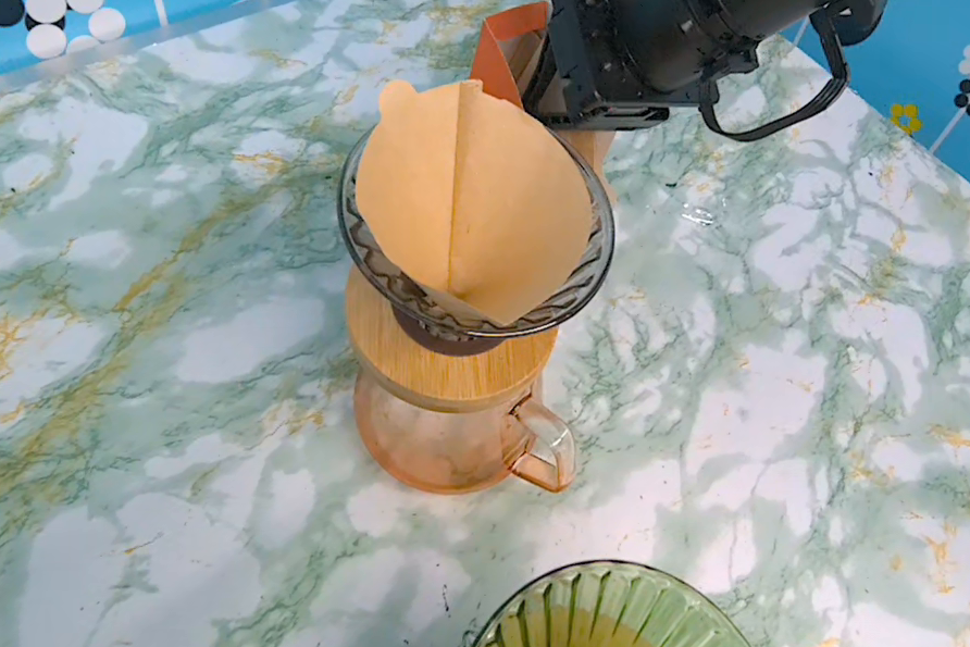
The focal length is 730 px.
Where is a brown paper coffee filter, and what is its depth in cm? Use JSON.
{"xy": [471, 185], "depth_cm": 32.5}
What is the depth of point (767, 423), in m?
0.457
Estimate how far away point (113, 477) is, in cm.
36.3
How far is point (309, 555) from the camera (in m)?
0.361
